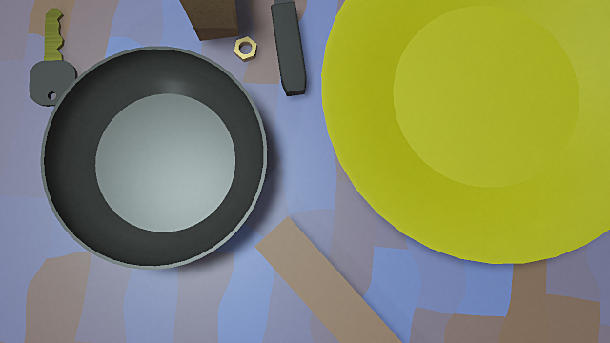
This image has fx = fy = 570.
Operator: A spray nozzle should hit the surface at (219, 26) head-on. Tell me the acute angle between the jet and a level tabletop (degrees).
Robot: 0
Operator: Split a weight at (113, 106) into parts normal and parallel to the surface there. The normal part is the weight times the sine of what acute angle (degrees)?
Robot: 56
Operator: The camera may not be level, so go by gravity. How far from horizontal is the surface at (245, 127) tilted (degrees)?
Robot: 44
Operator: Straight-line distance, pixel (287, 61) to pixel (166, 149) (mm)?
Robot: 67
